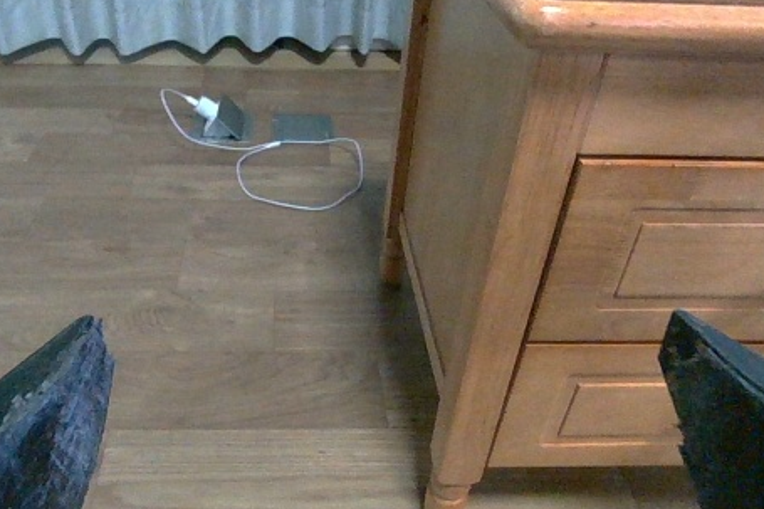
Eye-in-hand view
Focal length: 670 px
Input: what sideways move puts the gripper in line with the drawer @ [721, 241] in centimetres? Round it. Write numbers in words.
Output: right by twenty-five centimetres
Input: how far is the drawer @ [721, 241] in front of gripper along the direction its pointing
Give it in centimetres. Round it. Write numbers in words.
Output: twenty-eight centimetres
